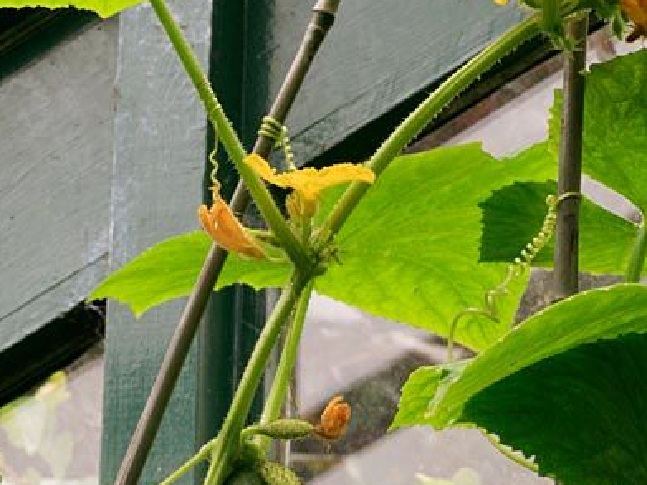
Input: Before I go further, how long is the large green leaf at (378, 250) in mm? Just the number.
Output: 203
